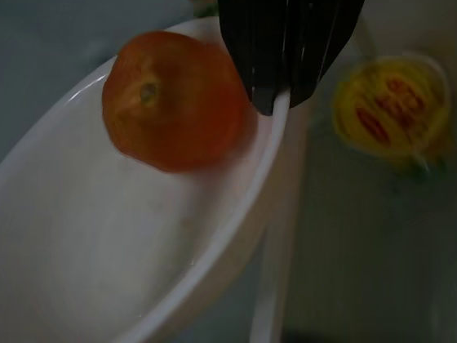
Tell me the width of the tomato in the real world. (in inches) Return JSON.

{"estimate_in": 2.3}

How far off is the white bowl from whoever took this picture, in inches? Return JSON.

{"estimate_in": 6.0}

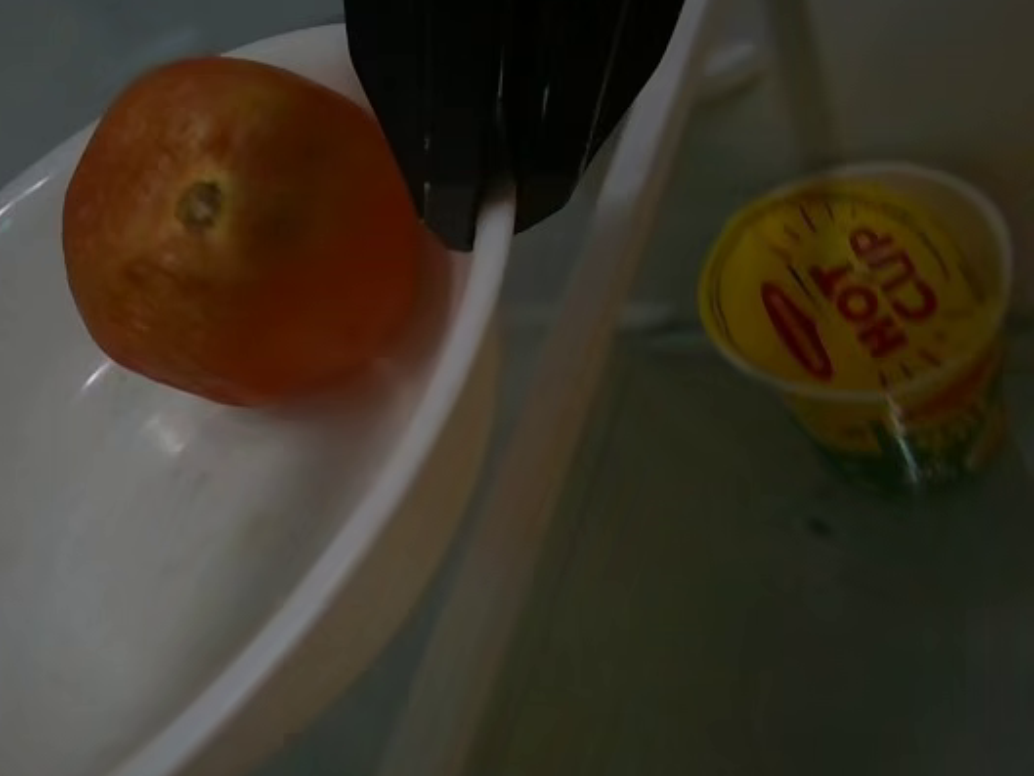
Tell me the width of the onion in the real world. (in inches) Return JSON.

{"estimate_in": 2.5}

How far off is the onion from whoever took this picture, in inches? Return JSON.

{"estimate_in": 4.7}

